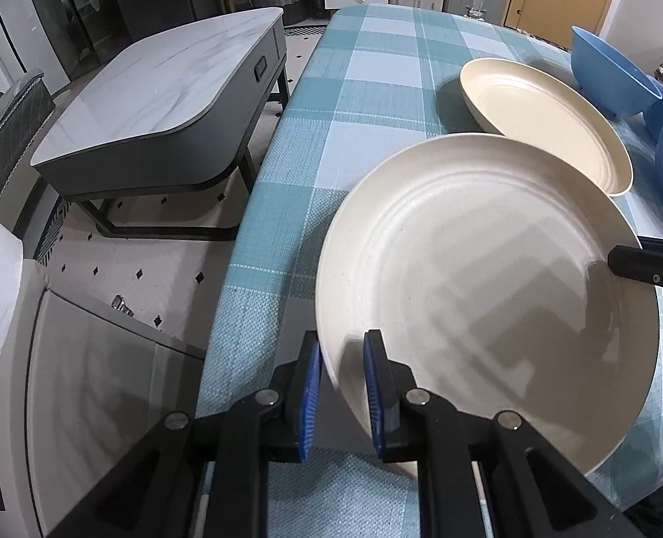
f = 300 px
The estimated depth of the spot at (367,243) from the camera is 5.8 in.
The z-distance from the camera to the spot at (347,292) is 5.3 in.
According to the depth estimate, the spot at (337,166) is 7.8 in from the camera.
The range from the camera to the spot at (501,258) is 5.8 in.
